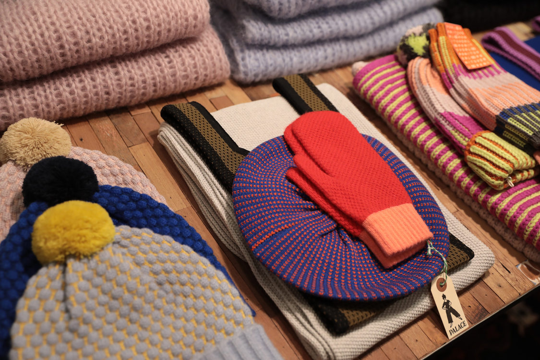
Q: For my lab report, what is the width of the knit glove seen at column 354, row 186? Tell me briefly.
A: Somewhere near 0.094 metres.
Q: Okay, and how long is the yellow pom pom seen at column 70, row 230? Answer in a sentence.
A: I'd put the yellow pom pom seen at column 70, row 230 at 0.083 metres.
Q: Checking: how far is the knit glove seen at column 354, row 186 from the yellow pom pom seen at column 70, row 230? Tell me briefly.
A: 0.331 metres
